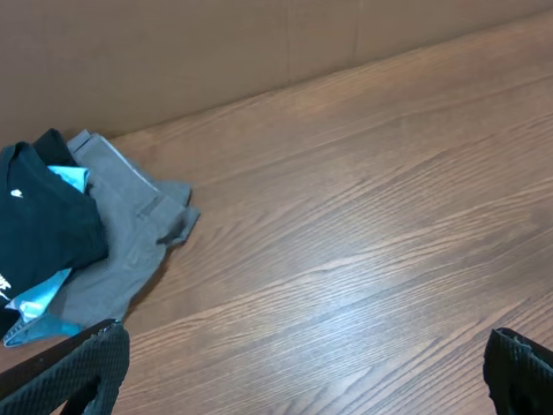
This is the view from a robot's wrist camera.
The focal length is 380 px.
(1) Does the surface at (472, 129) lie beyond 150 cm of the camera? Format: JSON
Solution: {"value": false}
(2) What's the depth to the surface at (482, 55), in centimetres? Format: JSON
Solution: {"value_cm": 76.9}
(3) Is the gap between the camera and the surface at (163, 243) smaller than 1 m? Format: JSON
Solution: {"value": true}
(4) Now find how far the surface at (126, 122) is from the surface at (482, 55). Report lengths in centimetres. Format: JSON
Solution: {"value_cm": 74.2}
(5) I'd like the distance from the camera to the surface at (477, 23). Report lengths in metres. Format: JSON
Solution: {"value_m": 0.795}
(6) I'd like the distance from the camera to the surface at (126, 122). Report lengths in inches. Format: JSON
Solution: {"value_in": 28.1}
